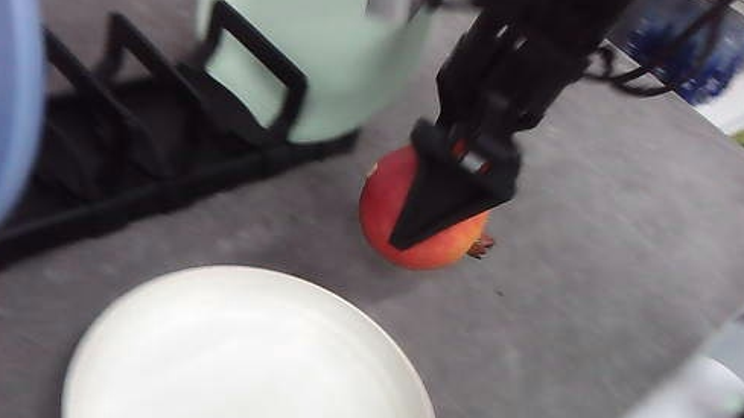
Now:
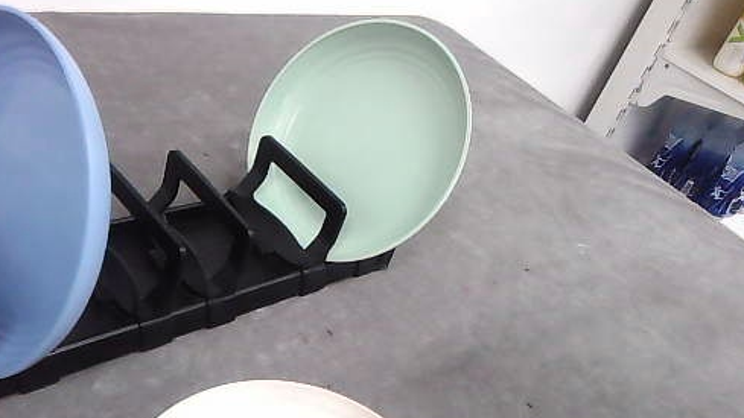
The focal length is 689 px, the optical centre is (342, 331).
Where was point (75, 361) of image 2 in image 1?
[21, 245]
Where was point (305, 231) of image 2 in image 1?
[263, 109]
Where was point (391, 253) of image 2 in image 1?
[356, 134]
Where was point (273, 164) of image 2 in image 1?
[226, 33]
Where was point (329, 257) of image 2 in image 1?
[291, 138]
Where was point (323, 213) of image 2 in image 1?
[283, 88]
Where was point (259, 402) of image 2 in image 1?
[223, 289]
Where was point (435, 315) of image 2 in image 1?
hidden
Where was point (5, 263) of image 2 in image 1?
out of view
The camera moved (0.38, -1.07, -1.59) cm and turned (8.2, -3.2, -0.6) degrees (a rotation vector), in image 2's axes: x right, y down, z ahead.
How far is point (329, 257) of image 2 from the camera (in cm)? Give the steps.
Match in image 1: (291, 138)
Lens distortion: small
Without the rotation = (291, 138) rotated by (-8.2, 3.2, 0.6) degrees = (332, 241)
Disparity in y = 241 - 257 = -16 px
Pixels from centre = 241 - 331 = -90 px
Depth = (focal length * move down - pixels from centre * move ahead) / disparity = (689 * (-1.07) - (-90) * (-1.59)) / (-16) = (-737.23 - 143.1) / (-16) = -880.33 / (-16) = 55.0 cm
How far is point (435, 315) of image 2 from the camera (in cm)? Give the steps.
Match in image 1: hidden, so can't triangulate
Estimated depth ≈ 59.4 cm
